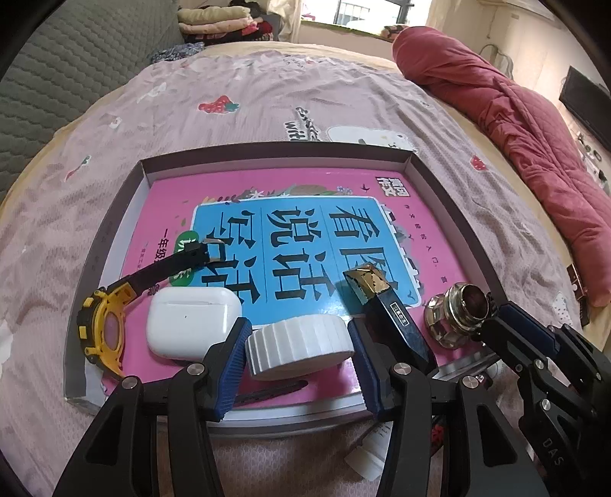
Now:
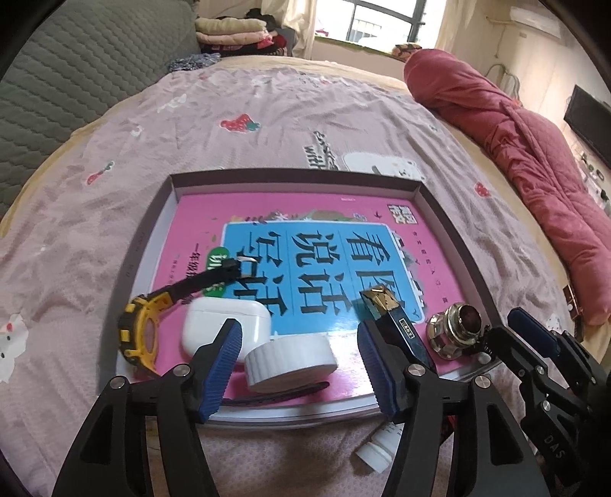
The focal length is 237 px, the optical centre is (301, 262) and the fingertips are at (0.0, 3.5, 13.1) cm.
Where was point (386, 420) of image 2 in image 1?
[376, 421]
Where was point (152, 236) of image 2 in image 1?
[120, 225]
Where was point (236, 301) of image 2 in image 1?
[204, 288]
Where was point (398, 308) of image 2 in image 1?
[389, 290]
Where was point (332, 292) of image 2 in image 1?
[312, 274]
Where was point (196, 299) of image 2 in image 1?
[162, 289]
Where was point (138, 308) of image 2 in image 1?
[96, 302]
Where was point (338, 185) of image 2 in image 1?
[321, 158]
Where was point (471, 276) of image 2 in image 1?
[472, 252]
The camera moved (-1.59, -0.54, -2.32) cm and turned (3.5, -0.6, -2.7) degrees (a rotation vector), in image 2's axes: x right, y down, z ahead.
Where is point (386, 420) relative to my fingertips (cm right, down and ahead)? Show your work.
Match in image 1: (376, 421)
Lens distortion: too large to triangulate
Depth ≈ 13.3 cm
Right of the camera ≈ 6.0 cm
Down from the camera ≈ 11.3 cm
Offset = (right, down, depth) - fingertips = (6.0, 11.3, 13.3) - (0.0, 3.5, 13.1) = (6.0, 7.8, 0.2) cm
Would closing now pinch that exact spot? no
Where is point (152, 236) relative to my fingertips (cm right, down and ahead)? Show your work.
Match in image 1: (120, 225)
Lens distortion: too large to triangulate
Depth ≈ 18.6 cm
Right of the camera ≈ -13.8 cm
Down from the camera ≈ -2.4 cm
Offset = (right, down, depth) - fingertips = (-13.8, -2.4, 18.6) - (0.0, 3.5, 13.1) = (-13.8, -5.9, 5.5) cm
Would closing now pinch that exact spot? no
